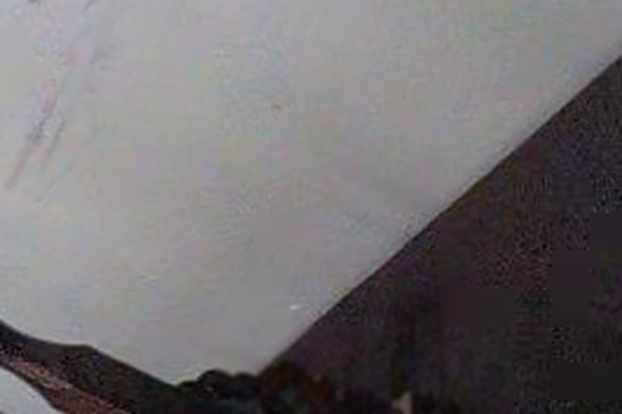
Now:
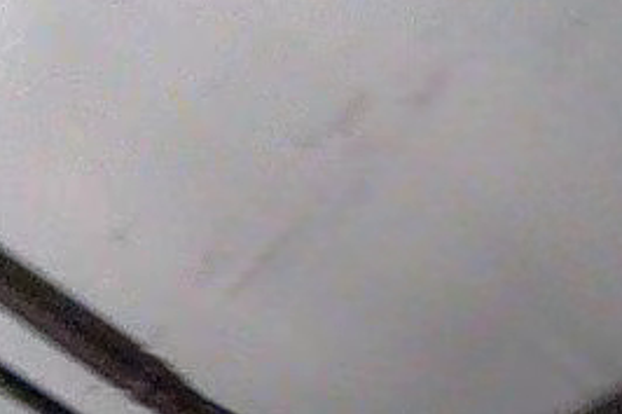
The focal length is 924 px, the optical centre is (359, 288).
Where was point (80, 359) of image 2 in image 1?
out of view
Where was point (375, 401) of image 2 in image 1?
[186, 277]
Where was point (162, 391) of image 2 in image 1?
out of view
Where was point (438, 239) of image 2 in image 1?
[202, 90]
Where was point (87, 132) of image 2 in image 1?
out of view
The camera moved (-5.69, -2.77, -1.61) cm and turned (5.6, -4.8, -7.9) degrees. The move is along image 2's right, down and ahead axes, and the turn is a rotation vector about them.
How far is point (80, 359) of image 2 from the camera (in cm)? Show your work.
Match in image 1: out of view, so can't triangulate
Depth ≈ 23.3 cm
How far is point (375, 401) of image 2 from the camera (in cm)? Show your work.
Match in image 1: (186, 277)
Lens distortion: small
Without the rotation = (186, 277) rotated by (-5.6, 4.8, 7.9) degrees = (261, 349)
Disparity in x = 261 - 375 = -114 px
Pixels from centre = 261 - 359 = -98 px
Depth = (focal length * move right - pixels from centre * move ahead) / disparity = (924 * (-5.69) - (-98) * (-1.61)) / (-114) = (-5257.56 - 157.78) / (-114) = -5415.34 / (-114) = 47.5 cm
